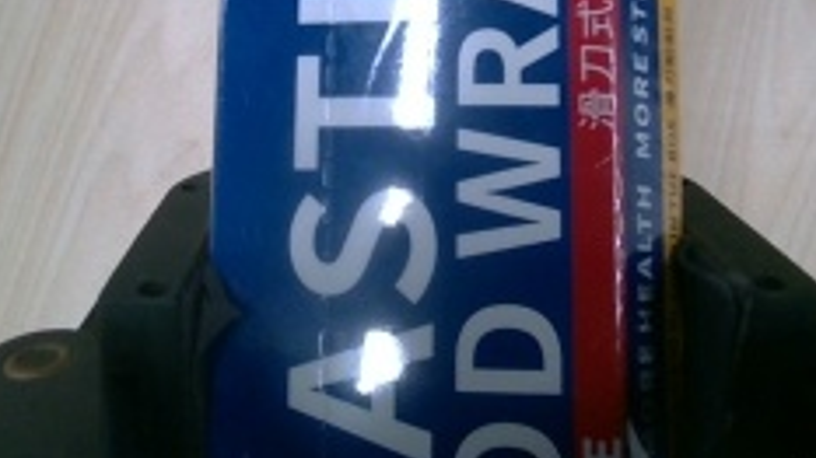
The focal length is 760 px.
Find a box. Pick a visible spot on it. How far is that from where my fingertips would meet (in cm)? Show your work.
Where the fingertips would meet: pixel (418, 222), depth ≈ 11.4 cm
Box: pixel (443, 232), depth ≈ 8.0 cm
Ahead = object depth − fingertip depth = 8.0 − 11.4 = -3.4 cm
Right of the fingertips ≈ 0.0 cm
Down from the fingertips ≈ -0.1 cm
Straight-line distance = √(ahead² + right² + down²) = √((-3.4)² + 0.0² + (-0.1)²) = 3.4 cm
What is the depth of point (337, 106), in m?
0.08
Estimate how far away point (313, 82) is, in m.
0.08
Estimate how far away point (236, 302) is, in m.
0.08
